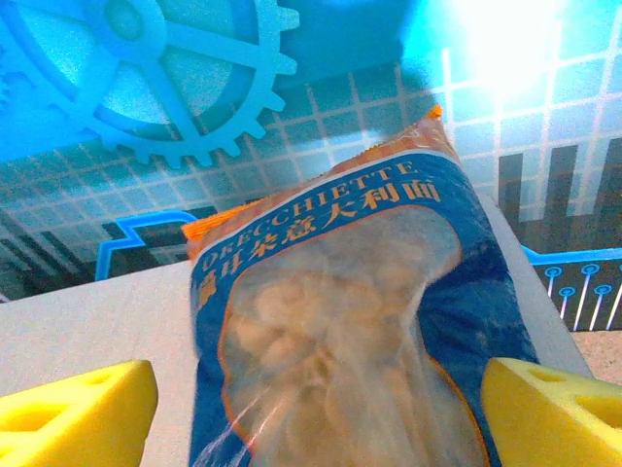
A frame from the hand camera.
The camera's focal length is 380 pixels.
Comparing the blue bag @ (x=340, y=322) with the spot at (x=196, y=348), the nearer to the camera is the blue bag @ (x=340, y=322).
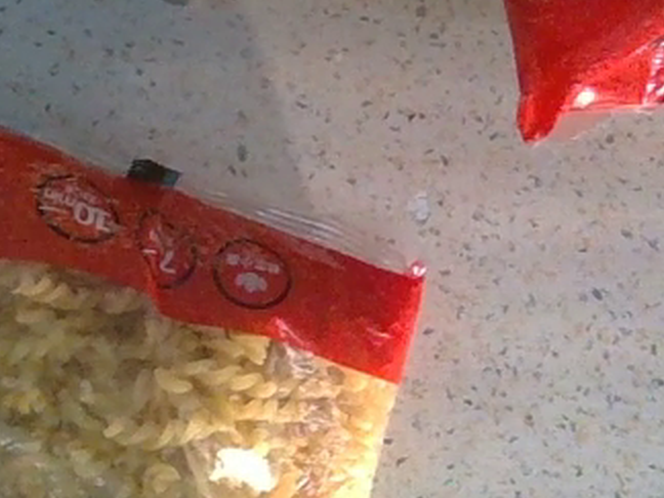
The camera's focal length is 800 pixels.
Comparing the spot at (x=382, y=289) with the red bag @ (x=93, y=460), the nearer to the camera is the red bag @ (x=93, y=460).
